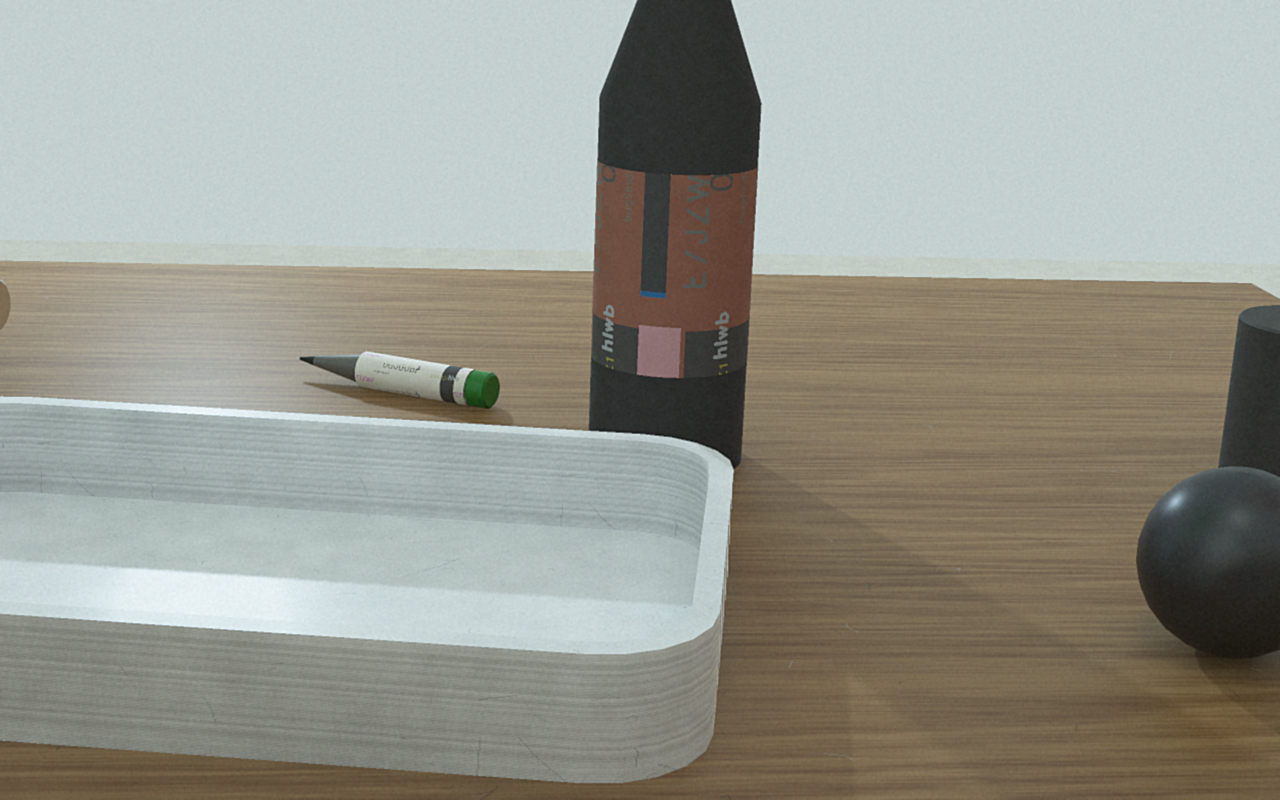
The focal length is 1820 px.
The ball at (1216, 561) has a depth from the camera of 0.518 m.
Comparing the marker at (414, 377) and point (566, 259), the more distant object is point (566, 259).
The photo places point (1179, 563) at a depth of 0.524 m.
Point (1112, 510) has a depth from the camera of 0.668 m.
